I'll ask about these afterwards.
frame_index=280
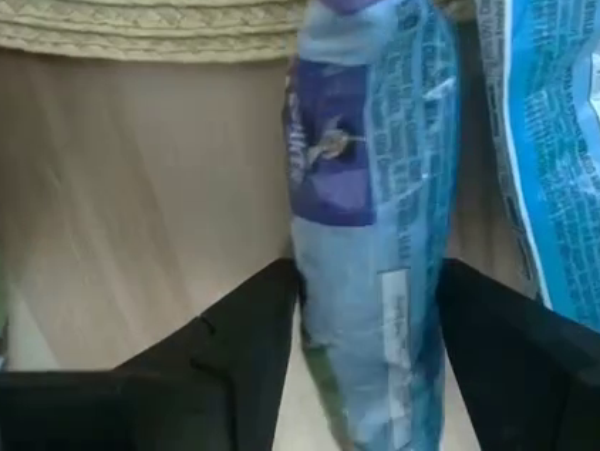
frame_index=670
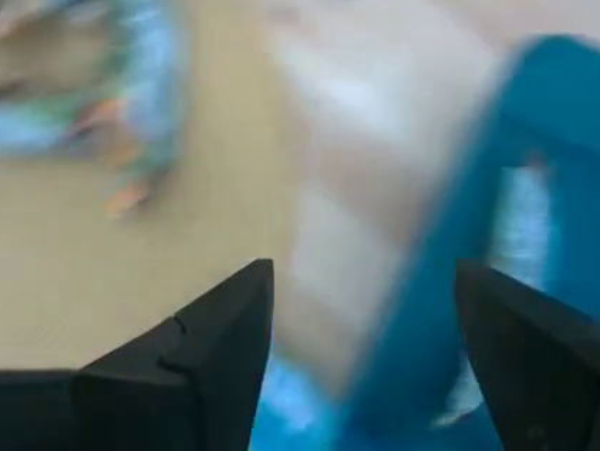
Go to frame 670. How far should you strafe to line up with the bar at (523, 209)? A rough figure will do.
0.08 m to the right
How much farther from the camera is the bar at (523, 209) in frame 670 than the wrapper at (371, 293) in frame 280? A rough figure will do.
0.13 m
